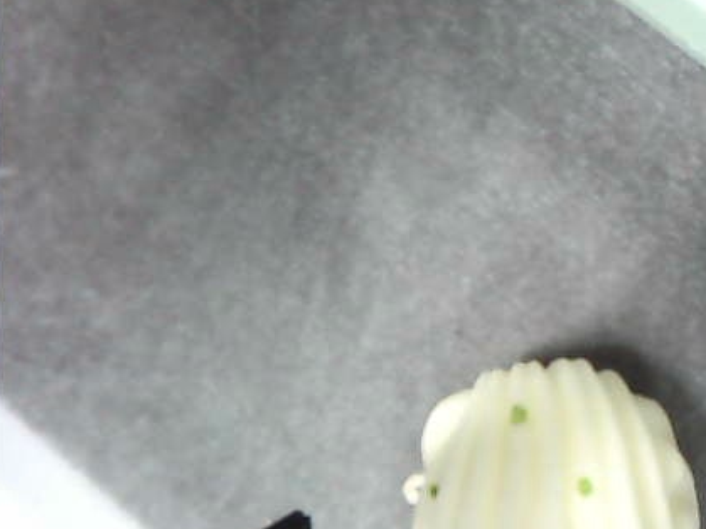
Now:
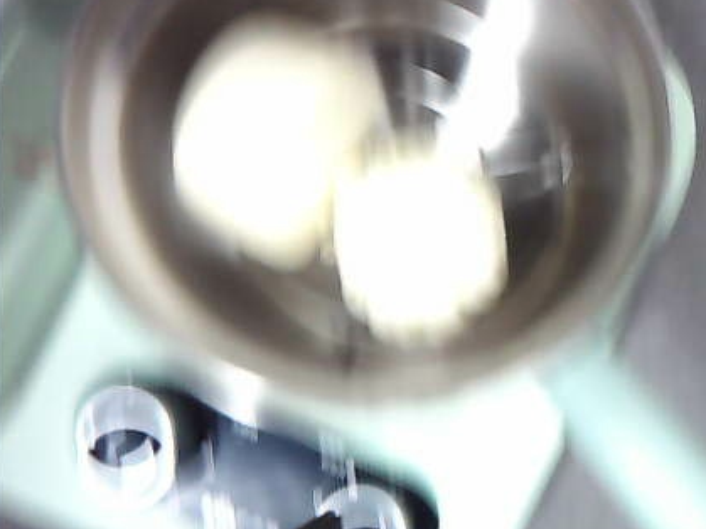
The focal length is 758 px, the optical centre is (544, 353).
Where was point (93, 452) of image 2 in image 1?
out of view
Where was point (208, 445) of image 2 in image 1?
out of view
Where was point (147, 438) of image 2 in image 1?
out of view
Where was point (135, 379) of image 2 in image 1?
out of view
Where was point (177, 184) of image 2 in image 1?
out of view
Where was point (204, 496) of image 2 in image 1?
out of view
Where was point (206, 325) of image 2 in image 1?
out of view
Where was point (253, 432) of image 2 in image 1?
out of view
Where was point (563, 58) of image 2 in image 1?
out of view
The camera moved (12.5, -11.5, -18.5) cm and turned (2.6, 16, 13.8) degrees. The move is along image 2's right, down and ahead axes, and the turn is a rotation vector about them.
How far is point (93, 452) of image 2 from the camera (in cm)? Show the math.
Same point in image 1: out of view, so can't triangulate
Depth by eye ≈ 25.5 cm
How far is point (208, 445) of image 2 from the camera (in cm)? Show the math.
Same point in image 1: out of view, so can't triangulate
Depth by eye ≈ 27.4 cm
